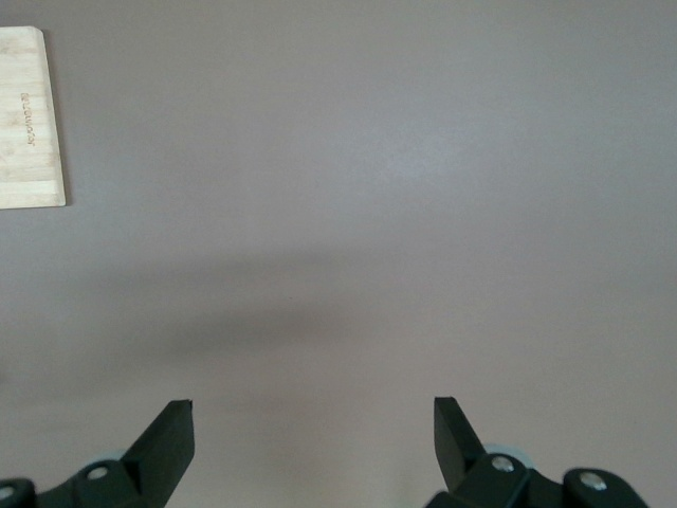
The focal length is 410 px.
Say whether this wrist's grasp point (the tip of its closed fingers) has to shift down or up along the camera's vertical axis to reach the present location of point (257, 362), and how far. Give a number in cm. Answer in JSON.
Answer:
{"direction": "down", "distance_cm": 10.3}

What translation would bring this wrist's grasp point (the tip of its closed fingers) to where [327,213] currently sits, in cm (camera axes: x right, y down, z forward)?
(-0.9, -12.1, 42.8)

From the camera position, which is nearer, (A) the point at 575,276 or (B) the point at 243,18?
(B) the point at 243,18

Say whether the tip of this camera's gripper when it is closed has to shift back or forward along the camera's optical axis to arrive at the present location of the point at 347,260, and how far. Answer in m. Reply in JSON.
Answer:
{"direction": "forward", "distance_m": 0.436}

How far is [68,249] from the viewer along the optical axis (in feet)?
1.996

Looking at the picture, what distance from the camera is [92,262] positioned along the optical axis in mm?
611

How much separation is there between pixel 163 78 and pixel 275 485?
0.639 metres

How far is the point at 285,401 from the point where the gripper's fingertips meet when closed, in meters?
0.503

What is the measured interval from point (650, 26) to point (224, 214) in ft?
2.086

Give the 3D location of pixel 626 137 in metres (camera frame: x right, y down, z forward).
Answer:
(0.399, -0.166, 0.566)

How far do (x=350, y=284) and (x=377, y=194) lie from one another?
13.6 cm

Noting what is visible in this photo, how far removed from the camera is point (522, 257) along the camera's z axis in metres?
0.593

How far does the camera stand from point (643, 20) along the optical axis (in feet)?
1.789

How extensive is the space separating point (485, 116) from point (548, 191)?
13.9 cm

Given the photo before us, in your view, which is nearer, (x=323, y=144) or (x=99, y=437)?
(x=323, y=144)

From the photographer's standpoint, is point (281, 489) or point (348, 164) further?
point (281, 489)

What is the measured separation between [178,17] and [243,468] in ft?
2.225

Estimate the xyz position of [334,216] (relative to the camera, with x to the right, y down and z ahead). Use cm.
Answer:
(-0.9, -5.7, 59.2)

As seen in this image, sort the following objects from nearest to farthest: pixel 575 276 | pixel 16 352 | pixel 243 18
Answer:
1. pixel 243 18
2. pixel 575 276
3. pixel 16 352

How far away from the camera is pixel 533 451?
63.3cm

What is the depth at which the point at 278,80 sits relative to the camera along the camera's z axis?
568 mm

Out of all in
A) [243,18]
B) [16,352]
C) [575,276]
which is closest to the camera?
[243,18]

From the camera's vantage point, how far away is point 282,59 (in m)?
0.564

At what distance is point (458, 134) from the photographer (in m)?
0.572

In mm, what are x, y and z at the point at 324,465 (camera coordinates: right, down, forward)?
(-27, 332, 646)

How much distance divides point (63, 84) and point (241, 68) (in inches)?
10.04

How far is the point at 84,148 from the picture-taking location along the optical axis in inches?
23.11
